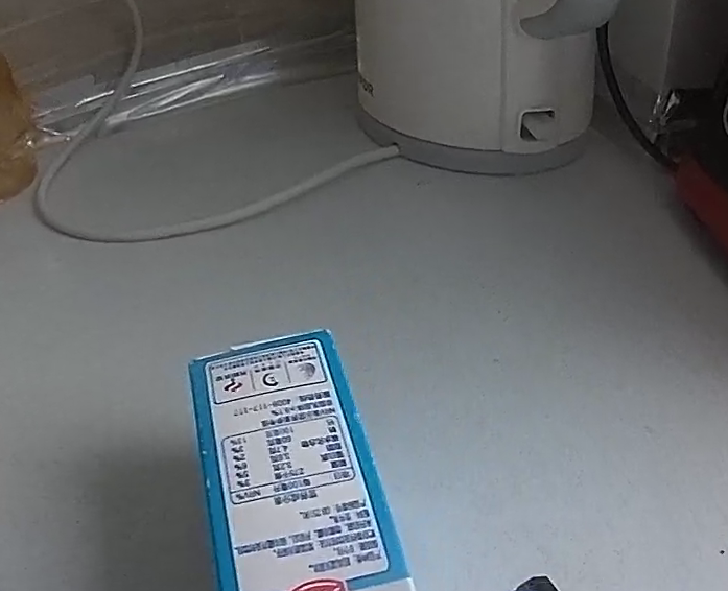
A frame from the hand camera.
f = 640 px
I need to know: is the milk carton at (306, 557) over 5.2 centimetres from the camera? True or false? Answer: true
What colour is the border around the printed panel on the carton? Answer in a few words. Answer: Blue.
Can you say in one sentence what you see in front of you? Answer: I see a carton with printed text on its side in front of a pale countertop, with a light-coloured electric kettle and its cord further back.
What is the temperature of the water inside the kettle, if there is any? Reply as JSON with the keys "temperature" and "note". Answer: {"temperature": null, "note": "I can't tell from the photo how warm anything inside the kettle is."}
